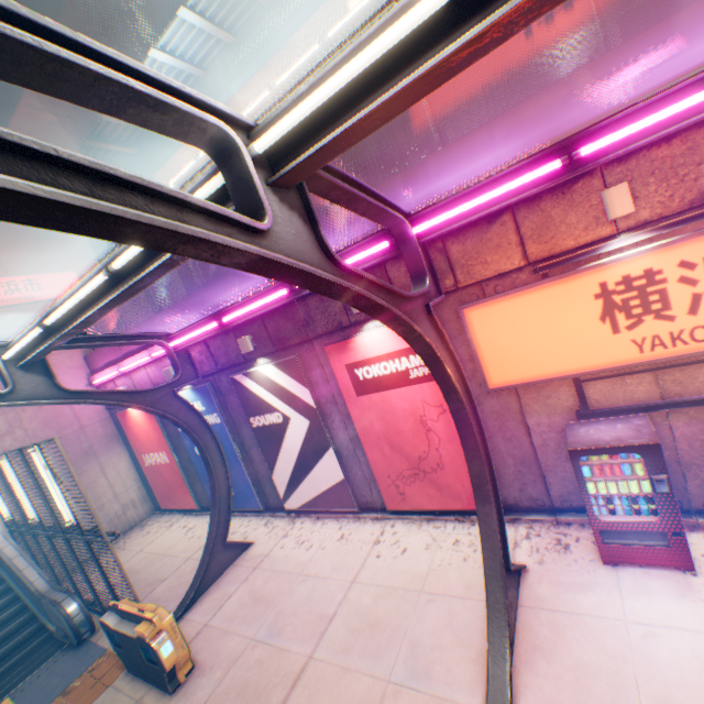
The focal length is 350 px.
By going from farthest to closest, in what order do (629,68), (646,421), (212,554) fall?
(212,554) → (646,421) → (629,68)

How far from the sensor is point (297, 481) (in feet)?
32.6

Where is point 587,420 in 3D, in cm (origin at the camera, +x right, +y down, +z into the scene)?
(394, 115, 588)

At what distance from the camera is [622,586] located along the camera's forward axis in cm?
515

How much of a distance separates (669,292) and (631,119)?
2.32 m

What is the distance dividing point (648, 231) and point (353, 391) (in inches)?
228

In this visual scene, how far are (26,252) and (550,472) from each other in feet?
61.3

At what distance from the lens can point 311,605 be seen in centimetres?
696

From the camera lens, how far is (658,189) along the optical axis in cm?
478

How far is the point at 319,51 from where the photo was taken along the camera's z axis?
12273mm

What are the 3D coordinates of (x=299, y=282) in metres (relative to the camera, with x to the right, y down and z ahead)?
(-0.47, -0.63, 3.17)

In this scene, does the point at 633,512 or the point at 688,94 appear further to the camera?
the point at 633,512

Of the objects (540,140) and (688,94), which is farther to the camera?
(540,140)

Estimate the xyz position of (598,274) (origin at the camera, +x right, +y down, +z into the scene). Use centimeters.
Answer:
(362, -114, 516)

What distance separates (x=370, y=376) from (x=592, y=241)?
4613 millimetres

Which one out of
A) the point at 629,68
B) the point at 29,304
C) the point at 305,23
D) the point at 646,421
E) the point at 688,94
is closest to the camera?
the point at 688,94

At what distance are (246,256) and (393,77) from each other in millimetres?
1564

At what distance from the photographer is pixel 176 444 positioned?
1281 centimetres

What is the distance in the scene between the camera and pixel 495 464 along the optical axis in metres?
7.11

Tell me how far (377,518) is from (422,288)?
627 cm

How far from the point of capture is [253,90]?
1298 centimetres

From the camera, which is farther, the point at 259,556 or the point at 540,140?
the point at 259,556

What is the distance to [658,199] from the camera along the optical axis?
4812mm
